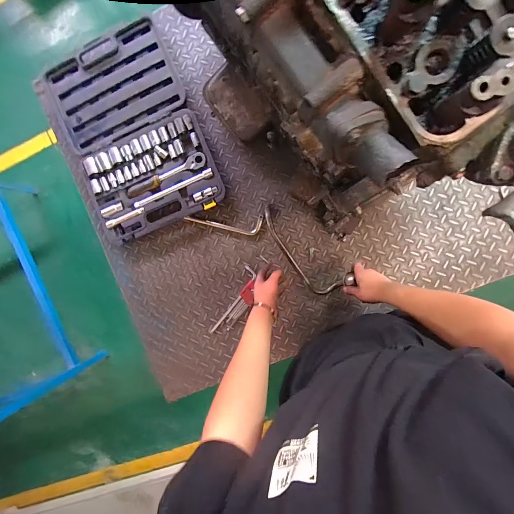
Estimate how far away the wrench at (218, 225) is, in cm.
81.8
